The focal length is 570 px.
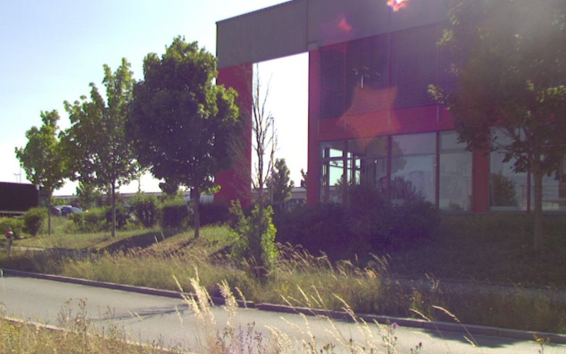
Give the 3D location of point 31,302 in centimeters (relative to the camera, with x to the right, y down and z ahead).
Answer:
(-480, 232, 1050)

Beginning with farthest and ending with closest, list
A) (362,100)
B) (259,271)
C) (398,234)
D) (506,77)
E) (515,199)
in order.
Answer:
(362,100)
(515,199)
(398,234)
(506,77)
(259,271)

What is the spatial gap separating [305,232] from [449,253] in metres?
4.42

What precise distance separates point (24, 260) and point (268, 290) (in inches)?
357

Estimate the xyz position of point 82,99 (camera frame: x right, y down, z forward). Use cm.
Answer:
(-904, -340, 2542)

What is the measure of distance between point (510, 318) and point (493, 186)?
16.2 m

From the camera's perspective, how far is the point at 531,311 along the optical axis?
8717 mm

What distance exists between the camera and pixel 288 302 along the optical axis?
1075 cm

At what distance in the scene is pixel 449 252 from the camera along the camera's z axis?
17.4m

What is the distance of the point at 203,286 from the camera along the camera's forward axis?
11749 mm

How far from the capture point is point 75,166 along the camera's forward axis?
998 inches

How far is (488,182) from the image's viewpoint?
77.0ft

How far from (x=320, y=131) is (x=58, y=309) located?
1992cm

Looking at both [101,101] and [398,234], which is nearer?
[398,234]

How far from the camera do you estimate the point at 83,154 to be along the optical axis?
25.3m

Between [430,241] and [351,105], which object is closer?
[430,241]

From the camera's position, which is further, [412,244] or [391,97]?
[391,97]

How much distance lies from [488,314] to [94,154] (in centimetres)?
2090

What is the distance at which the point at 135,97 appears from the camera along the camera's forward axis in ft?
75.3

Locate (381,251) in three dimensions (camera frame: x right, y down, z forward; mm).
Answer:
(3124, 2326, 18499)

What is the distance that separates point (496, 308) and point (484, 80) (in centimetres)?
1032

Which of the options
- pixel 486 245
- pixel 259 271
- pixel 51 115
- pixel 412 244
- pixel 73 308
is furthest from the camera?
pixel 51 115

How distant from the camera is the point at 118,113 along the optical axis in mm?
26198
